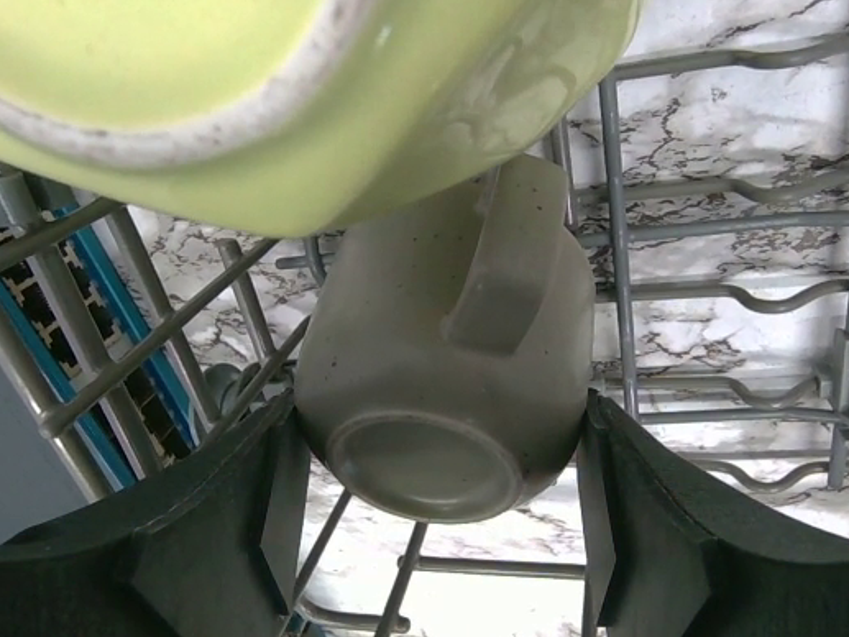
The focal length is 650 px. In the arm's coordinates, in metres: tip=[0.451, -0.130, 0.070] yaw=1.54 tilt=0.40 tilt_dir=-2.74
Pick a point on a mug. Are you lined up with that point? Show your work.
Mug: pixel (442, 371)
Where the gripper would land: (446, 411)
Offset right in the image ≈ 0.005 m
Offset up in the image ≈ 0.026 m
Image right, in the arm's axes = (cos(yaw), sin(yaw)) = (cos(1.54), sin(1.54)) = (0.031, 1.000)
Image up, in the arm's axes = (-sin(yaw), cos(yaw)) = (-1.000, 0.031)
Move = offset right × image right + offset up × image up = 0.005 × (0.031, 1.000) + 0.026 × (-1.000, 0.031) = (-0.026, 0.006) m
New position = tip + move = (0.451, -0.130) + (-0.026, 0.006) = (0.425, -0.124) m
Length of the move = √((-0.026)² + 0.006²) = 0.027 m
Lined up (within 0.02 m)? 0.027 ≥ 0.02, so no
